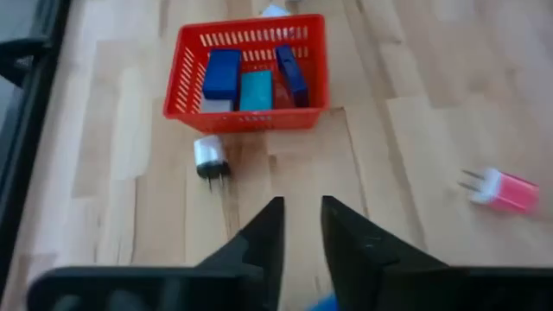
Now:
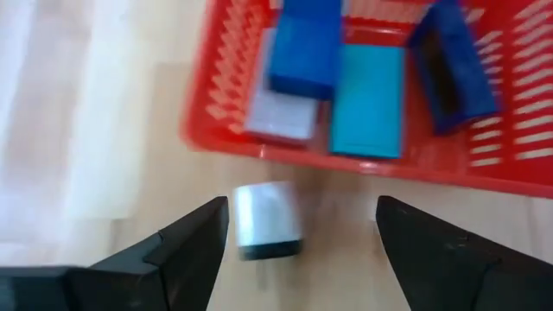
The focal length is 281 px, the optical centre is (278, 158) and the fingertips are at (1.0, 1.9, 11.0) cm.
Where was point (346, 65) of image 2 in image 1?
[244, 80]
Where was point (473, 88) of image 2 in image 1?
[296, 79]
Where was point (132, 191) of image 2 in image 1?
[144, 161]
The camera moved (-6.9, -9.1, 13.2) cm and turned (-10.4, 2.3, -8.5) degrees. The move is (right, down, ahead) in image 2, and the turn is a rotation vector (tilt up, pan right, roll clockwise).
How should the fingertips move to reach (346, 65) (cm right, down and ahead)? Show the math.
Same point in image 1: (244, 80)
Lens distortion: small
Corrected for the turn = (244, 80) rotated by (10.4, -2.3, 8.5) degrees = (246, 16)
Parallax in x = 246 − 346 = -100 px
Pixels from centre = 246 − 278 = -32 px
Depth = (focal length × move right − pixels from centre × move ahead) ÷ parallax = (281 × (-6.9) − (-32) × 13.2) ÷ (-100) = (-1938.9 − (-422.4)) ÷ (-100) = -1516.5 ÷ (-100) = 15.2 cm
Right of the camera = (x − centre x) × depth ÷ focal length = (346 − 278) × 15.2 ÷ 281 = 3.7 cm
Down from the camera = (y − centre y) × depth ÷ focal length = (65 − 158) × 15.2 ÷ 281 = -5.0 cm
From the fingertips = (right, down, depth) − fingertips = (3.7, -5.0, 15.2) − (1.0, 1.9, 11.0) = (2.7, -6.9, 4.2) cm
Between the fingers? no
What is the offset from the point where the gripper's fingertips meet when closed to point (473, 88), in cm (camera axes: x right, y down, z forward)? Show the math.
Same point in image 1: (296, 79)
Lens distortion: small
Corrected for the turn = (296, 79) rotated by (10.4, -2.3, 8.5) degrees = (302, 24)
Parallax in x = 302 − 473 = -171 px
Pixels from centre = 302 − 278 = 24 px
Depth = (focal length × move right − pixels from centre × move ahead) ÷ parallax = (281 × (-6.9) − 24 × 13.2) ÷ (-171) = (-1938.9 − 316.8) ÷ (-171) = -2255.7 ÷ (-171) = 13.2 cm
Right of the camera = (x − centre x) × depth ÷ focal length = (473 − 278) × 13.2 ÷ 281 = 9.2 cm
Down from the camera = (y − centre y) × depth ÷ focal length = (88 − 158) × 13.2 ÷ 281 = -3.3 cm
From the fingertips = (right, down, depth) − fingertips = (9.2, -3.3, 13.2) − (1.0, 1.9, 11.0) = (8.2, -5.2, 2.2) cm
Between the fingers? no
